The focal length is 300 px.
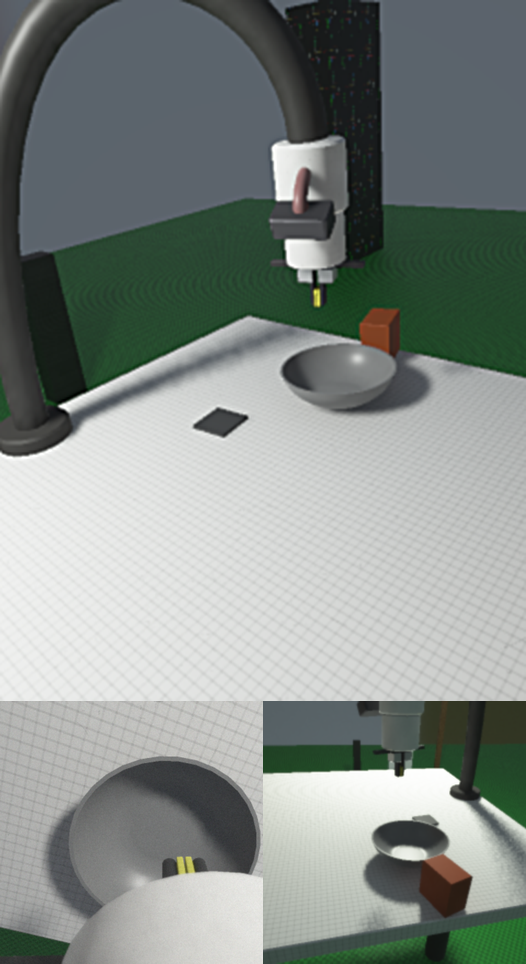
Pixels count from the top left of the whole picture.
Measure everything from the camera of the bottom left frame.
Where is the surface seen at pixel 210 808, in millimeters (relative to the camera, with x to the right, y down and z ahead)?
(66, -20, 240)

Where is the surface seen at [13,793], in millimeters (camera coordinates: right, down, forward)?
(-96, -32, 255)

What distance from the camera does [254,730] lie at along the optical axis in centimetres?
21.9

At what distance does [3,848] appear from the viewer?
0.915 ft

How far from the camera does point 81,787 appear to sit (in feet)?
0.816

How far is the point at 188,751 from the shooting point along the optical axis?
0.229m

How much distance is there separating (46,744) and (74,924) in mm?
181

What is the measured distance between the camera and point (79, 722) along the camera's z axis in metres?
0.227

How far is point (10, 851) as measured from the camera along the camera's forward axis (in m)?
0.280

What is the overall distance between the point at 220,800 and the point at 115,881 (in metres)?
0.114

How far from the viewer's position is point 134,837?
26.1 cm

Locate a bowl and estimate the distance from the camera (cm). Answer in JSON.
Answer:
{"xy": [160, 824], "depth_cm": 25.4}

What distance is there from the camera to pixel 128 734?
0.227m
